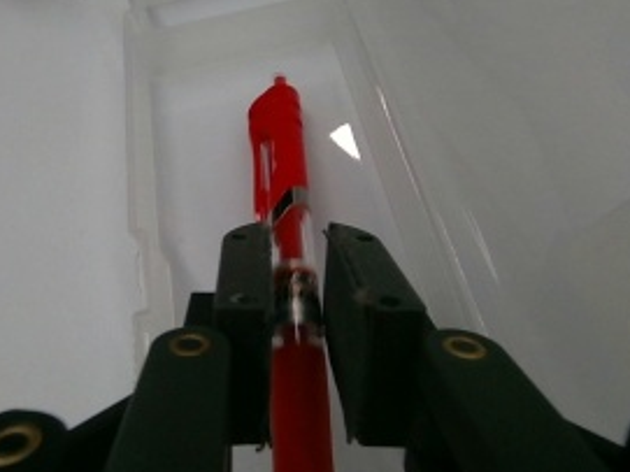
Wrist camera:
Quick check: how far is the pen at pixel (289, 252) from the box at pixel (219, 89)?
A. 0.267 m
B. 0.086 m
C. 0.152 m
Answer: B
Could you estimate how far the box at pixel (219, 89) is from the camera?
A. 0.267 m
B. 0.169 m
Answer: B
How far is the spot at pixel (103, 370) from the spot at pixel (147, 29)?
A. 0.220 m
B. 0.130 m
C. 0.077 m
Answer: B
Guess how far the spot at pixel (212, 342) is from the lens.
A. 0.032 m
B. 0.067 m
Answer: B
